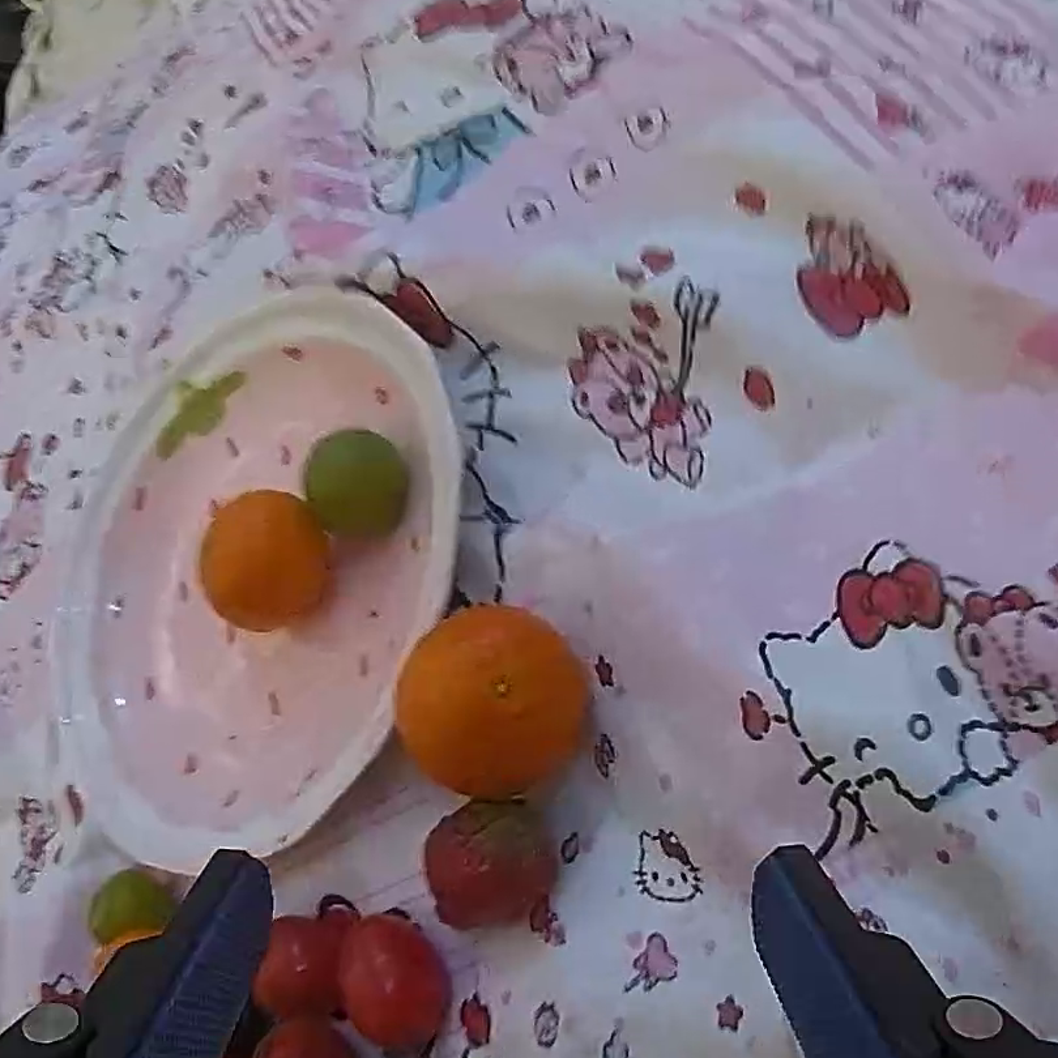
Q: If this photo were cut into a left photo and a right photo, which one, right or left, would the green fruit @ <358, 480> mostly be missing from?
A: right
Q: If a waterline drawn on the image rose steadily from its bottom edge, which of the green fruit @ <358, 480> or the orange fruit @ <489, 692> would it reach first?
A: the orange fruit
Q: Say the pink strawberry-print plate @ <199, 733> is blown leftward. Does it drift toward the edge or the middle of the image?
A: the edge
